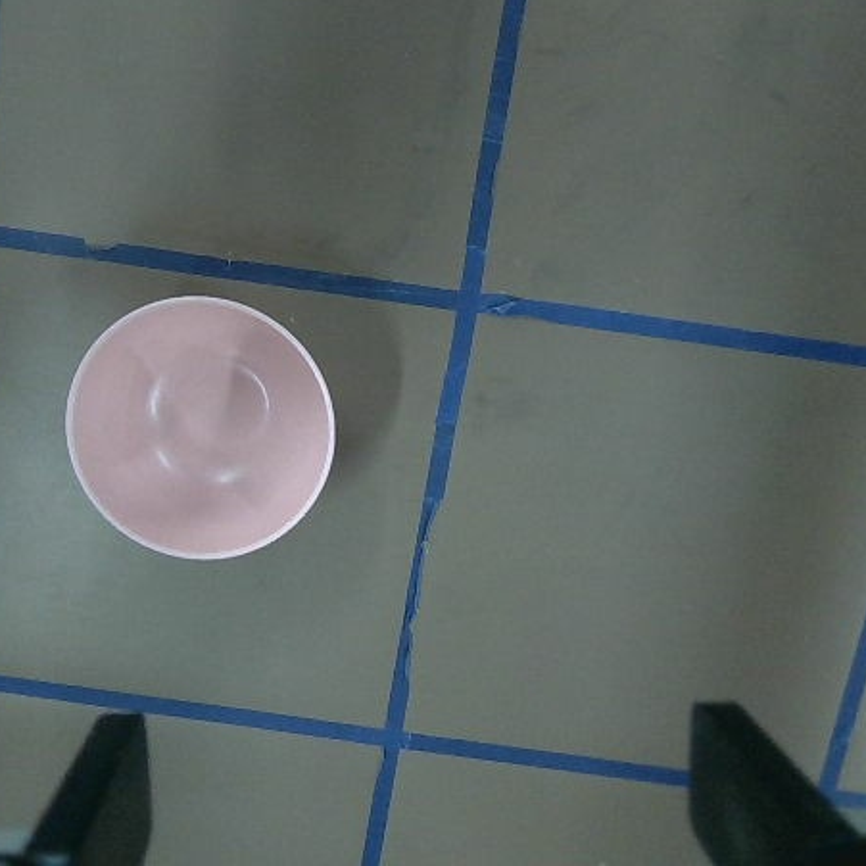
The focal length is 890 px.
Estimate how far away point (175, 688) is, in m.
0.472
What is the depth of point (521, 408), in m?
0.440
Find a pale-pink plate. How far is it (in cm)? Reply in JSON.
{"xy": [200, 415], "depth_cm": 44.8}
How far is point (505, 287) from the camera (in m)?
0.430
